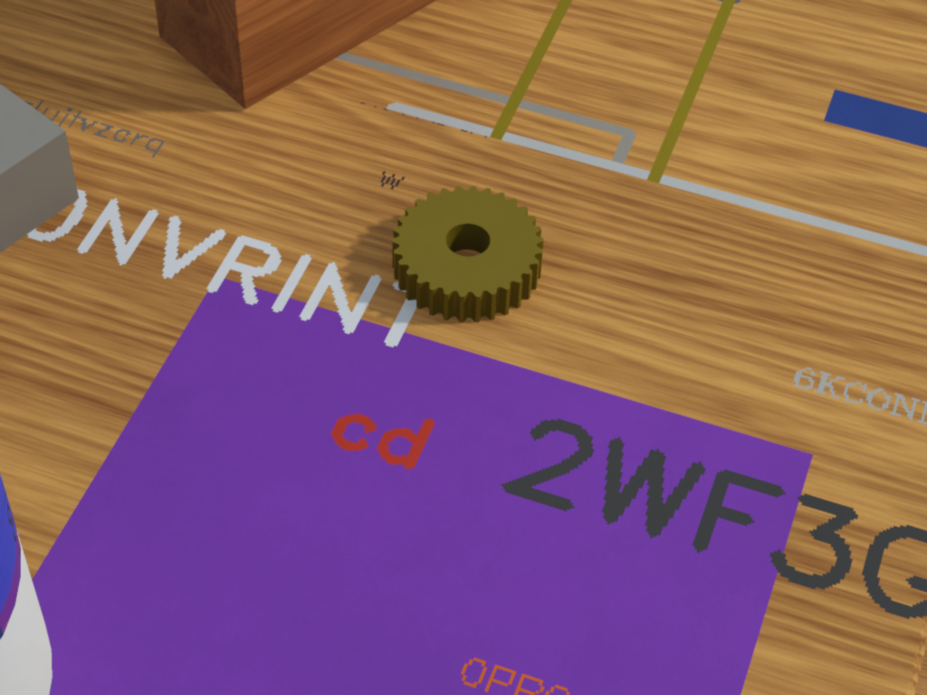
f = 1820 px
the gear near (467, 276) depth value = 0.441m.
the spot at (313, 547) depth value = 0.402m.
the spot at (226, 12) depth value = 0.467m.
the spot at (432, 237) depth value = 0.449m.
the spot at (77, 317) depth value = 0.443m.
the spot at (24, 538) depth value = 0.402m.
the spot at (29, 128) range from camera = 0.450m.
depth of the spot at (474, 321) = 0.445m.
